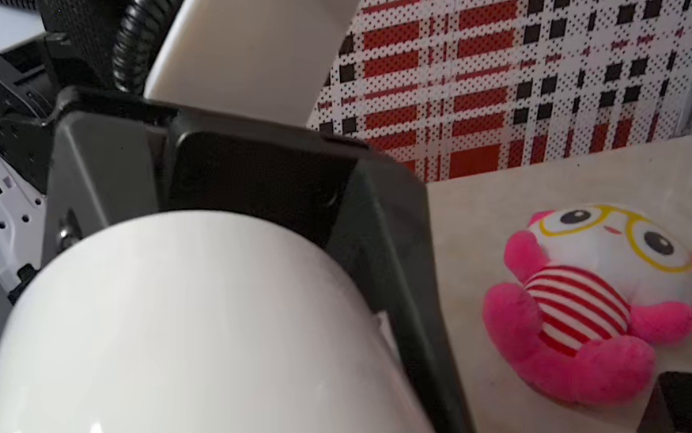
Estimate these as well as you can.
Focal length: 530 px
### What's the 3D distance the spot at (106, 372) to the spot at (209, 104) in cm?
9.9 cm

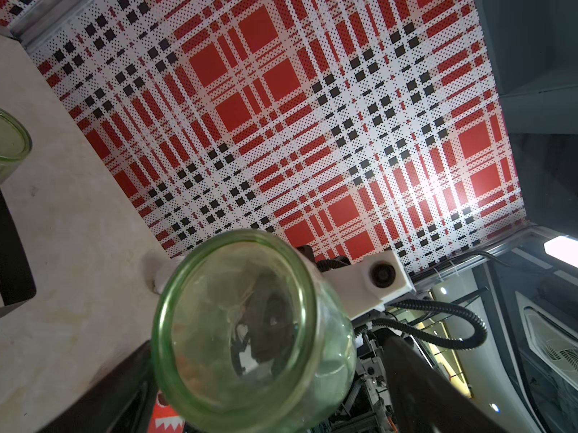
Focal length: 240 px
### What's the 3D distance the spot at (419, 165) to the spot at (233, 121) in cm?
50.0 cm

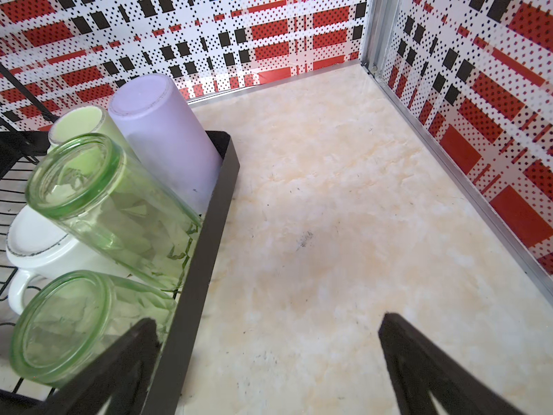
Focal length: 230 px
### What's the 3D distance the spot at (78, 19) to the spot at (443, 192) in cm?
60.2 cm

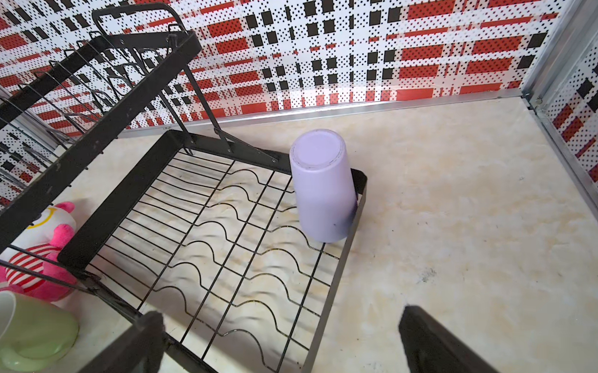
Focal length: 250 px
### What's the 3D distance the spot at (272, 223) to the spot at (309, 84) in cm?
32.4 cm

